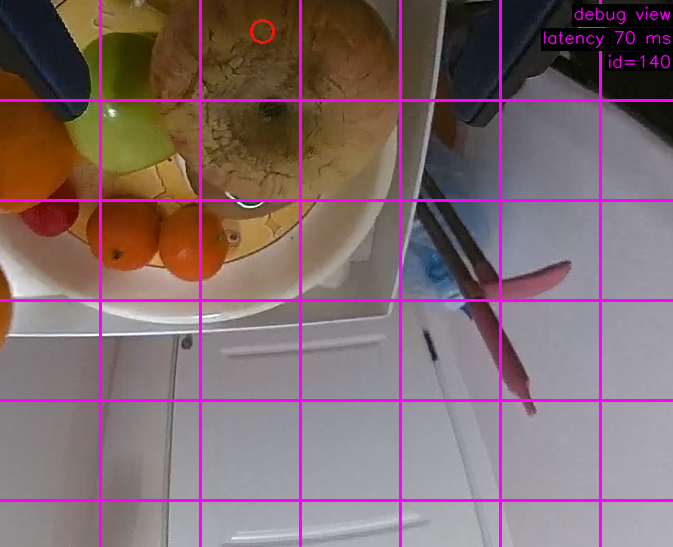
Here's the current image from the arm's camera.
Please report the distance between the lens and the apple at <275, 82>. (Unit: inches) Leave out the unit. 3.7
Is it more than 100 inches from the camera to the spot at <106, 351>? Nope
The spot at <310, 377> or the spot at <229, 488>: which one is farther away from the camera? spot at <310, 377>
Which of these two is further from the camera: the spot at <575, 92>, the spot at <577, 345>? spot at <577, 345>
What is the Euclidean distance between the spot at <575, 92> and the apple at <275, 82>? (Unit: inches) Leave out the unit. 27.7
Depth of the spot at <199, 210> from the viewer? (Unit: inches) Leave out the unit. 8.1
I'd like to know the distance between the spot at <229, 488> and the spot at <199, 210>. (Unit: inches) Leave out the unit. 37.8
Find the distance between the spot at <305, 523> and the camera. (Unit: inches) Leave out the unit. 36.1
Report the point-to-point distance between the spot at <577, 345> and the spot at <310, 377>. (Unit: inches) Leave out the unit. 29.0
